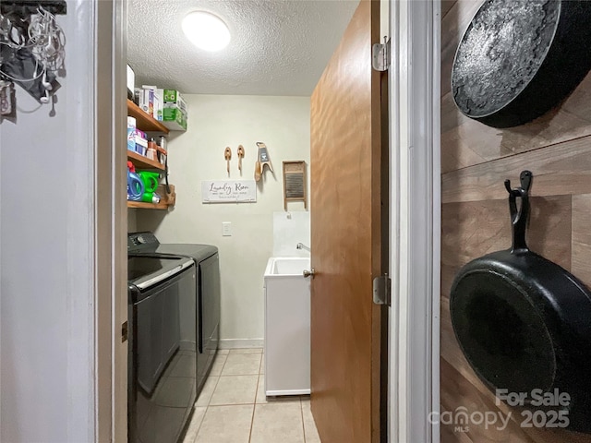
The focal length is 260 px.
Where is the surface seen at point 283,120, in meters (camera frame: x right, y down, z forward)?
(-0.11, -1.00, 2.59)

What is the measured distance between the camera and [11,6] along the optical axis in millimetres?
623

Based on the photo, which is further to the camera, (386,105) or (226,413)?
(226,413)

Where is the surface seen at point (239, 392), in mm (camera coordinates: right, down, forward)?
(-410, 1257, 1928)

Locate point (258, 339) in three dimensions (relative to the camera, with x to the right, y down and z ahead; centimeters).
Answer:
(-37, 116, 258)

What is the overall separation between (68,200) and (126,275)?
0.82 ft

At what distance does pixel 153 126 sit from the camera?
229 centimetres

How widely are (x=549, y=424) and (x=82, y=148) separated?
1.09 metres

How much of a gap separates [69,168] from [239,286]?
2088 millimetres

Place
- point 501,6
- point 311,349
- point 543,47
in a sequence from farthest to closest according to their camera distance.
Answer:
1. point 311,349
2. point 501,6
3. point 543,47

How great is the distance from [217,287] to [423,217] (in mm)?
2145

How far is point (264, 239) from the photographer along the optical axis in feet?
8.54

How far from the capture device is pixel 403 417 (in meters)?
0.75

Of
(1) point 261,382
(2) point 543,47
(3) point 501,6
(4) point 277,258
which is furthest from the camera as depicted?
(4) point 277,258

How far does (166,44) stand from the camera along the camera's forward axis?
1.78 m

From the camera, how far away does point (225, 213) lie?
2568 millimetres

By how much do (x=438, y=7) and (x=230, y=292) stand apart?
8.10 feet

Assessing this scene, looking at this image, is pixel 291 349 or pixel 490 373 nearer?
pixel 490 373

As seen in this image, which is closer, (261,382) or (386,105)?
(386,105)

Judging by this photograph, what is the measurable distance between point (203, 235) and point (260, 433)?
5.40 ft

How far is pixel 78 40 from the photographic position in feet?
2.10

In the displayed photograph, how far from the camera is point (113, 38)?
0.69 metres

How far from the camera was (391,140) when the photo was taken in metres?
0.82
